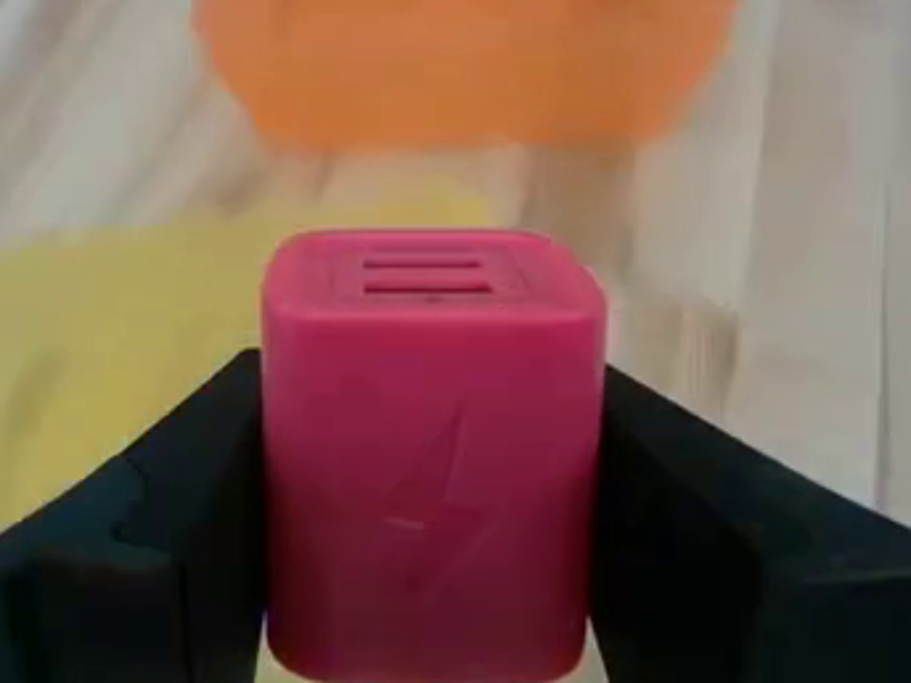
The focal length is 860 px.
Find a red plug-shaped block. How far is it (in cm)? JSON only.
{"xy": [430, 326], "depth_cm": 8.0}
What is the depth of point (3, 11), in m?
0.441
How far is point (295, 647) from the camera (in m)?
0.090
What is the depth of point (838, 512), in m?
0.066
